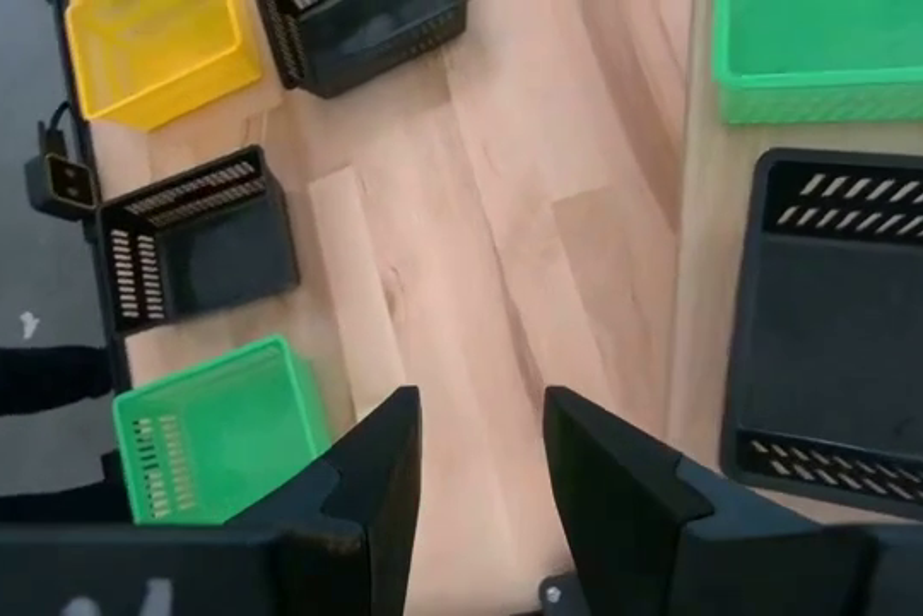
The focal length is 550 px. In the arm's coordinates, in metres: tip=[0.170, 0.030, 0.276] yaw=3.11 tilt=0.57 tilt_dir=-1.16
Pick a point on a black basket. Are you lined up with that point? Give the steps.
Black basket: at (857, 421)
Where the gripper would land: (564, 398)
Error right in the image ≈ 0.121 m
Error up in the image ≈ -0.009 m
Image right, in the arm's axes = (cos(yaw), sin(yaw)) = (cos(3.11), sin(3.11)) = (-1.000, 0.032)
Image up, in the arm's axes = (-sin(yaw), cos(yaw)) = (-0.032, -1.000)
Move = error right · image right + error up · image up = 0.121 · (-1.000, 0.032) + (-0.009) · (-0.032, -1.000) = (-0.121, 0.013) m
New position = tip + move = (0.170, 0.030) + (-0.121, 0.013) = (0.049, 0.043) m
Length of the move = √((-0.121)² + 0.013²) = 0.122 m
Lined up (within 0.02 m)? 0.122 ≥ 0.02, so no
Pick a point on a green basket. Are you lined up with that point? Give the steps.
Green basket: at (223, 428)
Where the gripper would land: (564, 398)
Error right in the image ≈ -0.271 m
Error up in the image ≈ -0.025 m
Image right, in the arm's axes = (cos(yaw), sin(yaw)) = (cos(3.11), sin(3.11)) = (-1.000, 0.032)
Image up, in the arm's axes = (-sin(yaw), cos(yaw)) = (-0.032, -1.000)
Move = error right · image right + error up · image up = -0.271 · (-1.000, 0.032) + (-0.025) · (-0.032, -1.000) = (0.272, 0.016) m
New position = tip + move = (0.170, 0.030) + (0.272, 0.016) = (0.442, 0.046) m
Length of the move = √(0.272² + 0.016²) = 0.272 m
Lined up (within 0.02 m)? 0.272 ≥ 0.02, so no
